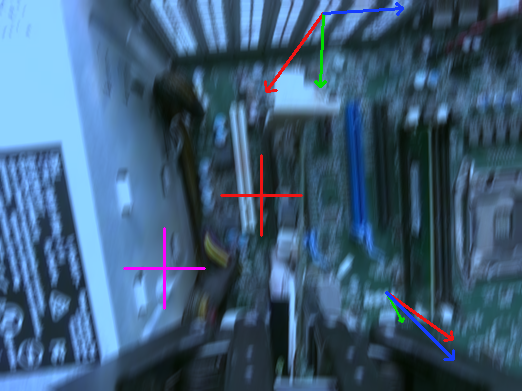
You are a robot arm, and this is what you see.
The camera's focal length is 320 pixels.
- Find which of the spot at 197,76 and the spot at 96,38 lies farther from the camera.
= spot at 197,76
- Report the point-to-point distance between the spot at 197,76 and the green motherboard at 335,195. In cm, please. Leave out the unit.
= 13
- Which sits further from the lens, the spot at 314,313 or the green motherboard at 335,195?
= green motherboard at 335,195
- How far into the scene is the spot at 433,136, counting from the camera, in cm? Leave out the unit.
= 23
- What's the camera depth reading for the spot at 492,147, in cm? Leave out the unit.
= 24
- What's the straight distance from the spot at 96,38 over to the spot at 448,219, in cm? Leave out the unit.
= 25
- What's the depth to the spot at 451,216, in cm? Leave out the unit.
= 24
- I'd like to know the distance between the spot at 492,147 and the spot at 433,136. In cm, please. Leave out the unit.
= 5
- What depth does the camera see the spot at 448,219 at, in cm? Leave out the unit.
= 24
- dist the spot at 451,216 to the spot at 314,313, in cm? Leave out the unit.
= 18
